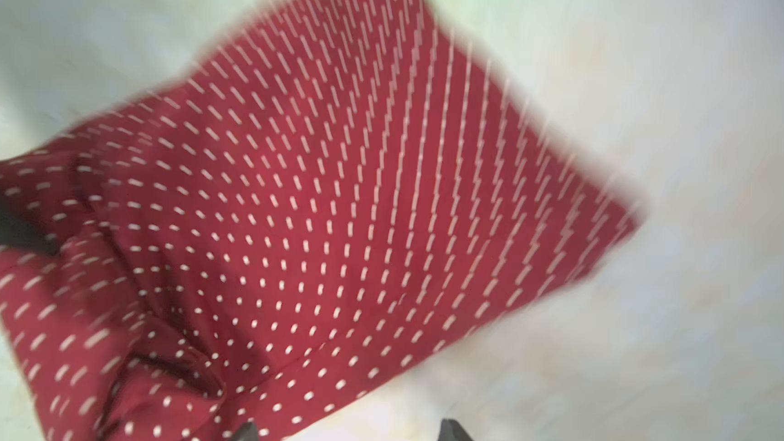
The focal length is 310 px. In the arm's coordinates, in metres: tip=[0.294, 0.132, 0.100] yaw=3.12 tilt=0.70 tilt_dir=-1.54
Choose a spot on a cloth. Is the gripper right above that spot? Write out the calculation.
Cloth: at (323, 228)
Where the gripper would land: (360, 379)
Error right in the image ≈ -0.022 m
Error up in the image ≈ 0.079 m
Image right, in the arm's axes = (cos(yaw), sin(yaw)) = (cos(3.12), sin(3.12)) = (-1.000, 0.022)
Image up, in the arm's axes = (-sin(yaw), cos(yaw)) = (-0.022, -1.000)
Move = error right · image right + error up · image up = -0.022 · (-1.000, 0.022) + 0.079 · (-0.022, -1.000) = (0.020, -0.079) m
Target = tip + move = (0.294, 0.132) + (0.020, -0.079) = (0.314, 0.053) m
Length of the move = √(0.020² + (-0.079)²) = 0.081 m
Lined up (within 0.02 m)? 0.081 ≥ 0.02, so no
